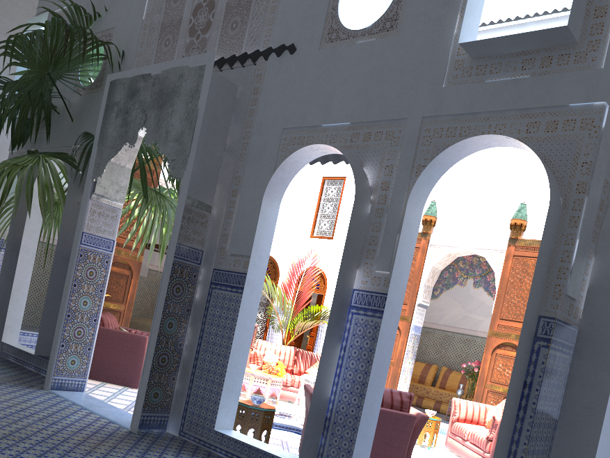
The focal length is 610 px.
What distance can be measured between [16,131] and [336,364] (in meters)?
3.62

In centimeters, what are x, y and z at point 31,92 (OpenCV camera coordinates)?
(-228, -112, 529)

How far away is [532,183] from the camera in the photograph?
763 cm

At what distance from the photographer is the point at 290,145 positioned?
3738mm

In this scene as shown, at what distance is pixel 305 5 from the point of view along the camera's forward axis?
12.9ft

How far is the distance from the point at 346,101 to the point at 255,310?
1267mm

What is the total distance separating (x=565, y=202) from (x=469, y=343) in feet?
25.6

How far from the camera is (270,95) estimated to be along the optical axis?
3952mm

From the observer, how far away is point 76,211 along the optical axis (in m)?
5.14

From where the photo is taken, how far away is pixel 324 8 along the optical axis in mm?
3826

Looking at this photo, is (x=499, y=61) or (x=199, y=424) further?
(x=199, y=424)

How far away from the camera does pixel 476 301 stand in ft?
33.1

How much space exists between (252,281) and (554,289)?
166 centimetres

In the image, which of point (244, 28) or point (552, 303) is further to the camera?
point (244, 28)

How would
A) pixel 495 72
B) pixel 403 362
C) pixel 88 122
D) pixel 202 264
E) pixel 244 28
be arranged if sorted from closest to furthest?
pixel 495 72, pixel 202 264, pixel 244 28, pixel 88 122, pixel 403 362

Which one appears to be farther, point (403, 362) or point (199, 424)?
point (403, 362)

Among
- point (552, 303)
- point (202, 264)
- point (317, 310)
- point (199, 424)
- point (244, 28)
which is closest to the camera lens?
point (552, 303)

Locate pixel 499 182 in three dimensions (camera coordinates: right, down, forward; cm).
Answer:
(242, -56, 791)

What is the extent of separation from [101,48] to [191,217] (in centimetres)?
272

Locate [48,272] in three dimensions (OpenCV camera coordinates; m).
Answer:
(-4.04, 0.67, 9.51)

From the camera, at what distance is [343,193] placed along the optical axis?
948 centimetres

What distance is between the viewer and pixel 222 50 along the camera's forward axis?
439 centimetres

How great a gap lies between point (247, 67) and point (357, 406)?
7.75 ft
